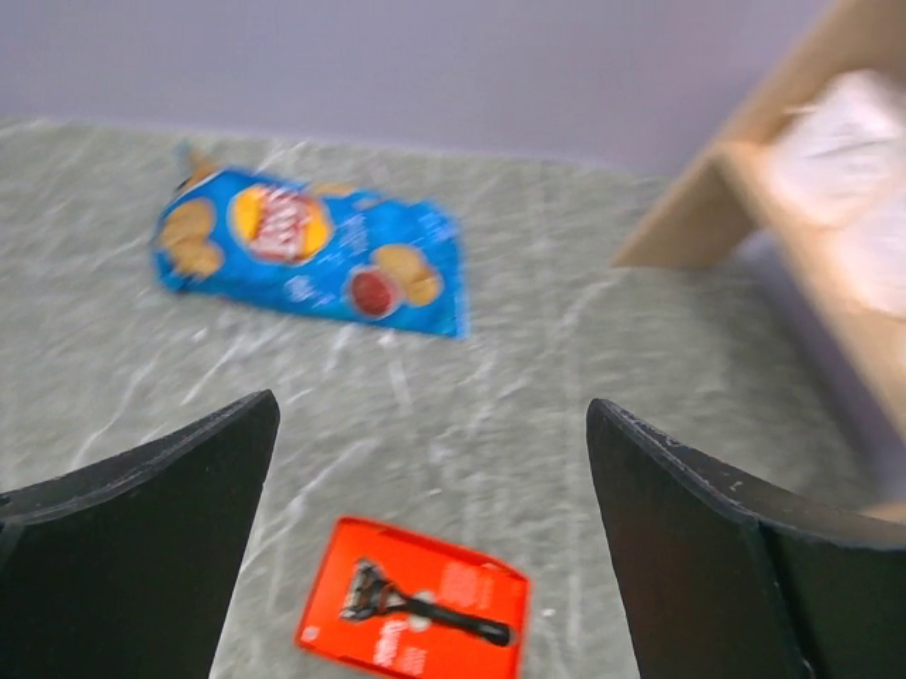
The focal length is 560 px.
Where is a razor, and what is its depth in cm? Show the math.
Position in the image: (373, 597)
Endpoints: (350, 587), (513, 641)
Size in pixels = sqrt((513 - 350)^2 + (641 - 587)^2) = 172 px
Actual size ≈ 13.8 cm
Distance = focal length * actual size / size in pixels = 560 * 13.8 / 172 = 44.9 cm
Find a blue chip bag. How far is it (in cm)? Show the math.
Position in the image: (329, 251)
Endpoints: (160, 216), (462, 274)
Size in pixels = sqrt((462 - 160)^2 + (274 - 216)^2) = 308 px
Actual size ≈ 30.4 cm
Distance = focal length * actual size / size in pixels = 560 * 30.4 / 308 = 55.3 cm
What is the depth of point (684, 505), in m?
0.09
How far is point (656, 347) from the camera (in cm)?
69.3
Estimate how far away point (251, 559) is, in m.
0.42
